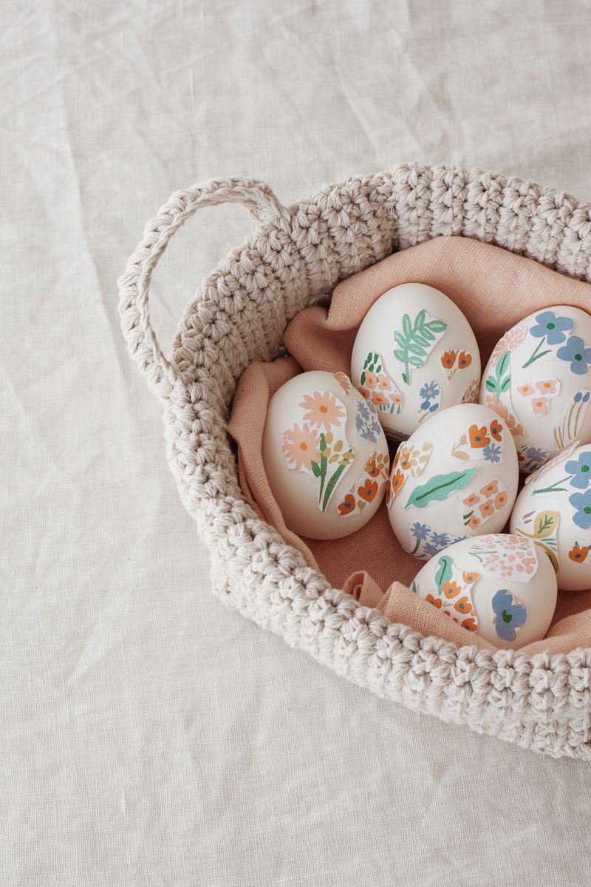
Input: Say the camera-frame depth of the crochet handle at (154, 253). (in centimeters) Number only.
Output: 43.9
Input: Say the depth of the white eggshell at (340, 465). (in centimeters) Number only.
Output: 46.1
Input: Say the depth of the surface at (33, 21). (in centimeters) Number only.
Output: 60.1
